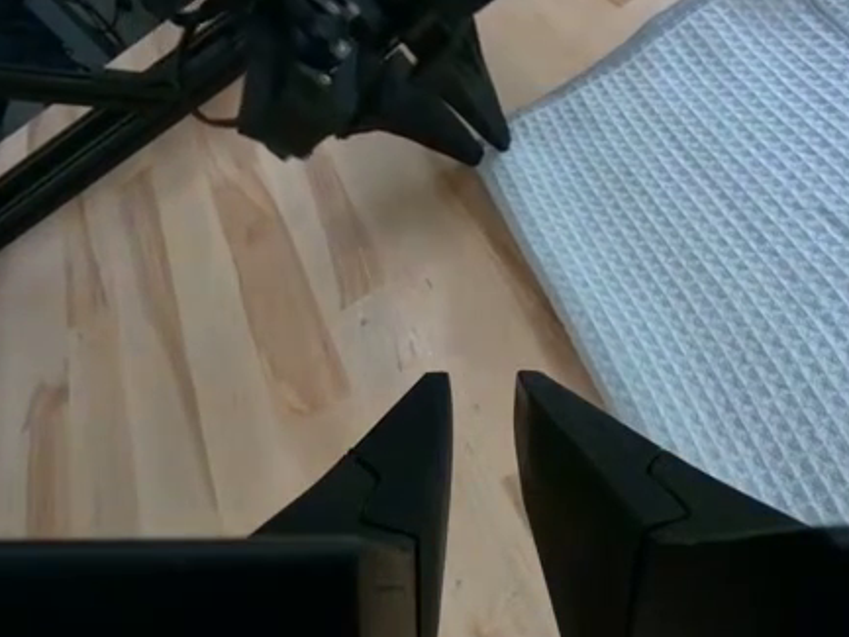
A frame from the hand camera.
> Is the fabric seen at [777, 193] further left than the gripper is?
nope
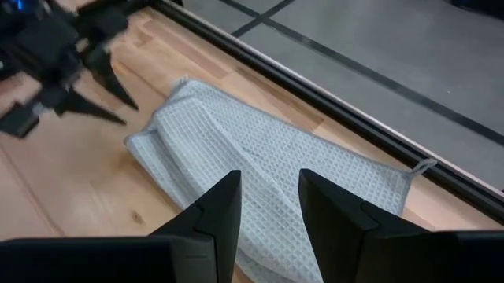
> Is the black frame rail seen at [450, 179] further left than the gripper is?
nope
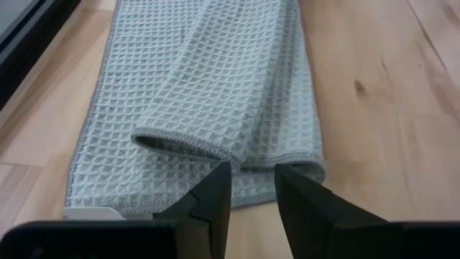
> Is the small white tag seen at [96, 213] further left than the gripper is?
yep
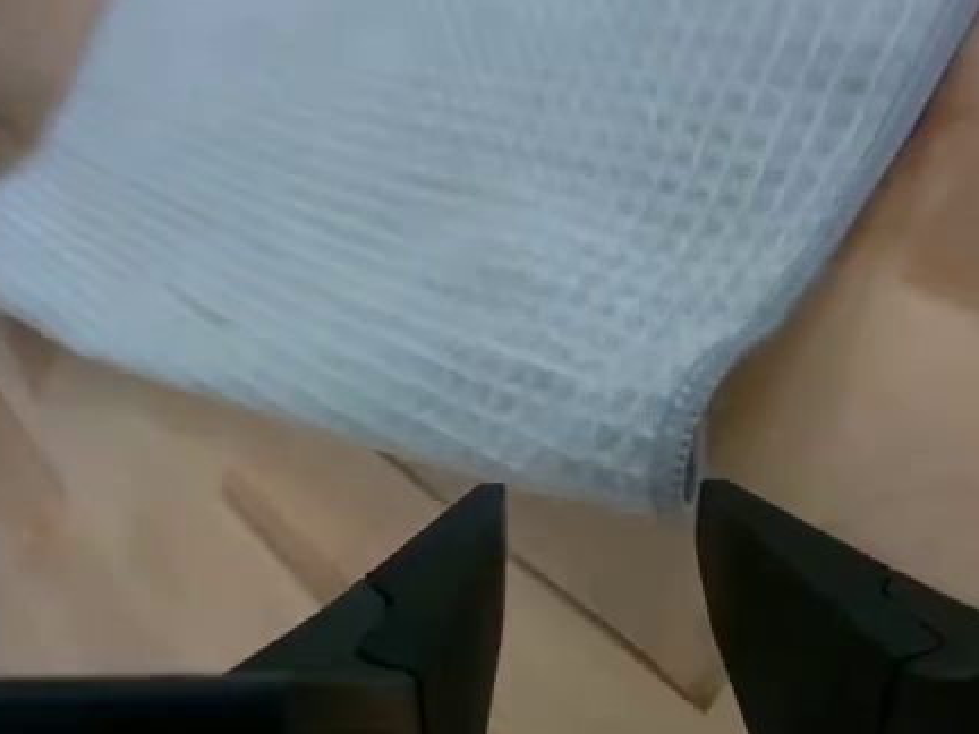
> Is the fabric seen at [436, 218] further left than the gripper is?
yep
